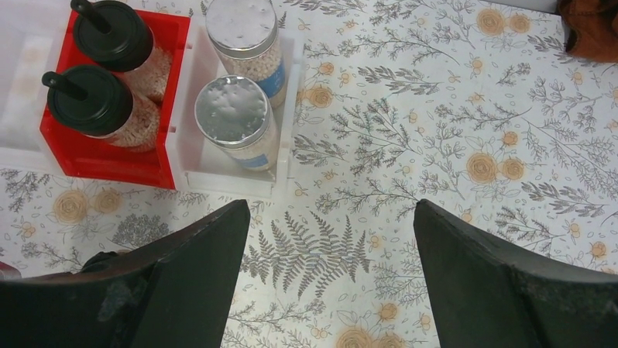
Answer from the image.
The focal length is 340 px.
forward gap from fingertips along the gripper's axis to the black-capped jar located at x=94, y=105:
0.148m.
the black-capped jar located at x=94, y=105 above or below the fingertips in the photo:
Above.
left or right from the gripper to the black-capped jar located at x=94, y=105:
Left.
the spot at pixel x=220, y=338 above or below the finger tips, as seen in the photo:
Below.
